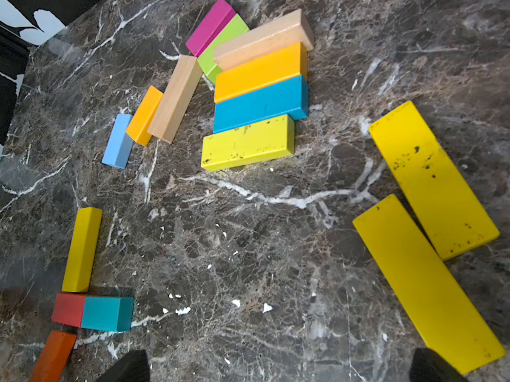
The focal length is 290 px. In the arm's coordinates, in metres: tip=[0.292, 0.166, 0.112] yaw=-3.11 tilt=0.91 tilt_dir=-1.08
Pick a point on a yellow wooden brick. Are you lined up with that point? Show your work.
Yellow wooden brick: pixel (283, 65)
Where the gripper would land if it went straight down: (358, 335)
Error right in the picture ≈ -0.040 m
Error up in the picture ≈ 0.194 m
Picture right, in the arm's axes = (cos(yaw), sin(yaw)) = (cos(-3.11), sin(-3.11)) = (-1.000, -0.032)
Picture up, in the arm's axes = (-sin(yaw), cos(yaw)) = (0.032, -1.000)
Move = error right × picture right + error up × picture up = -0.040 × (-1.000, -0.032) + 0.194 × (0.032, -1.000) = (0.046, -0.193) m
New position = tip + move = (0.292, 0.166) + (0.046, -0.193) = (0.338, -0.027) m
Length of the move = √(0.046² + (-0.193)²) = 0.198 m
Lined up (within 0.02 m)? 0.198 ≥ 0.02, so no
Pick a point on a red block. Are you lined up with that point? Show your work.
Red block: pixel (68, 311)
Where the gripper would land if it went straight down: (358, 335)
Error right in the picture ≈ -0.309 m
Error up in the picture ≈ 0.007 m
Picture right, in the arm's axes = (cos(yaw), sin(yaw)) = (cos(-3.11), sin(-3.11)) = (-1.000, -0.032)
Picture up, in the arm's axes = (-sin(yaw), cos(yaw)) = (0.032, -1.000)
Move = error right × picture right + error up × picture up = -0.309 × (-1.000, -0.032) + 0.007 × (0.032, -1.000) = (0.309, 0.003) m
New position = tip + move = (0.292, 0.166) + (0.309, 0.003) = (0.601, 0.169) m
Length of the move = √(0.309² + 0.003²) = 0.309 m
Lined up (within 0.02 m)? 0.309 ≥ 0.02, so no
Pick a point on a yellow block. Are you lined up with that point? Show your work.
Yellow block: pixel (451, 325)
Where the gripper would land if it went straight down: (358, 335)
Error right in the picture ≈ 0.051 m
Error up in the picture ≈ 0.008 m
Picture right, in the arm's axes = (cos(yaw), sin(yaw)) = (cos(-3.11), sin(-3.11)) = (-1.000, -0.032)
Picture up, in the arm's axes = (-sin(yaw), cos(yaw)) = (0.032, -1.000)
Move = error right × picture right + error up × picture up = 0.051 × (-1.000, -0.032) + 0.008 × (0.032, -1.000) = (-0.051, -0.010) m
New position = tip + move = (0.292, 0.166) + (-0.051, -0.010) = (0.241, 0.156) m
Length of the move = √((-0.051)² + (-0.010)²) = 0.052 m
Lined up (within 0.02 m)? 0.052 ≥ 0.02, so no
